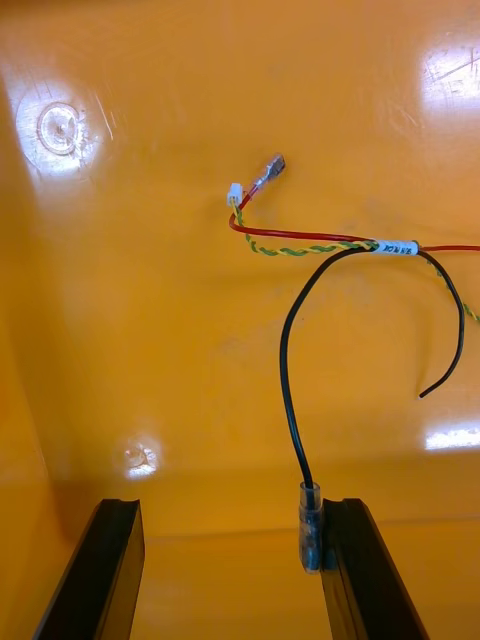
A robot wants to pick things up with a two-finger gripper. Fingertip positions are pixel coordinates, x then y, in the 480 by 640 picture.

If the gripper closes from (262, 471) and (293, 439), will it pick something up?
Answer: No

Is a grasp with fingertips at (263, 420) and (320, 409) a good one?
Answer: Yes

